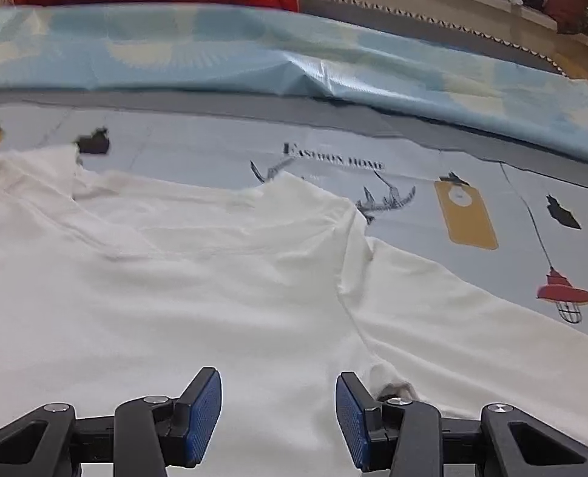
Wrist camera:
<question>Looking at this photo, what's the depth of the spot at column 576, row 417?</question>
<answer>30.9 centimeters</answer>
<question>Depth of the spot at column 151, row 154 from the viewer?</question>
<answer>50.4 centimeters</answer>
<question>Based on this photo, what's the distance between the spot at column 137, row 137 and the spot at column 61, row 278?</question>
<answer>24.5 centimeters</answer>
